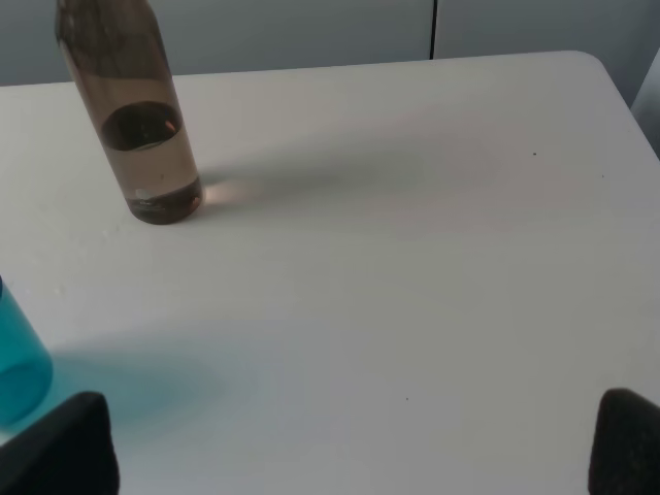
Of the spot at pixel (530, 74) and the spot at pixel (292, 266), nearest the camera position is the spot at pixel (292, 266).
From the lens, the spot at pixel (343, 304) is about 0.461 m away.
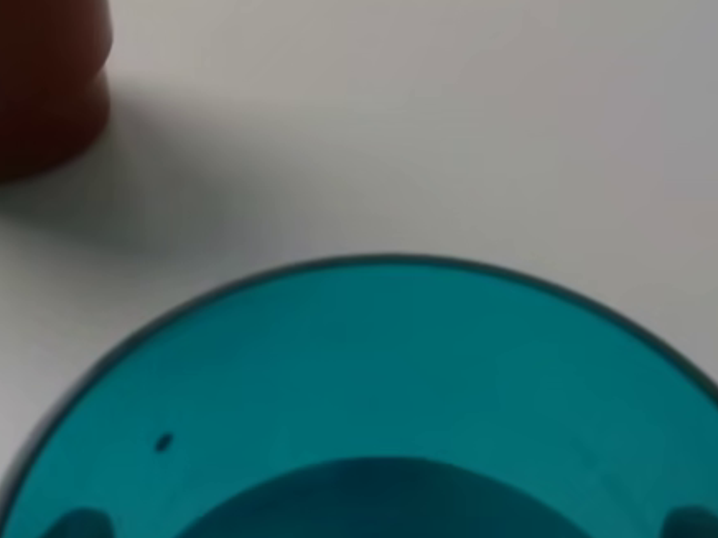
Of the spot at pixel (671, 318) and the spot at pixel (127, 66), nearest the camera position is the spot at pixel (671, 318).
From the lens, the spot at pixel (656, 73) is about 0.362 m away.
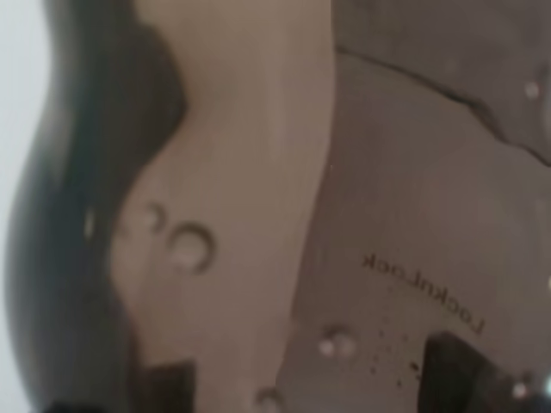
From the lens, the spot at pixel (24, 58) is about 0.206 m away.
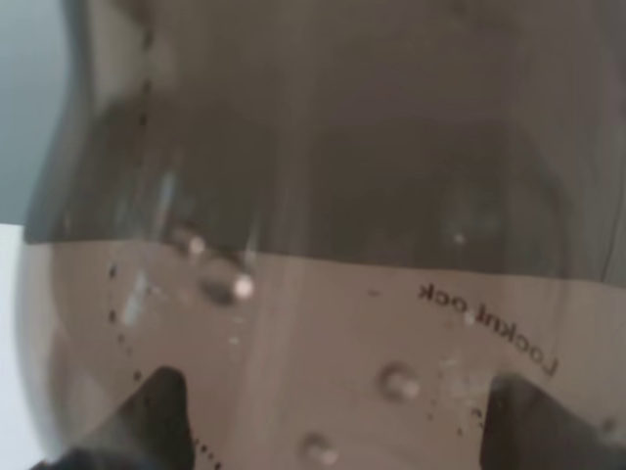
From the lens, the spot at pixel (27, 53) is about 0.418 m away.
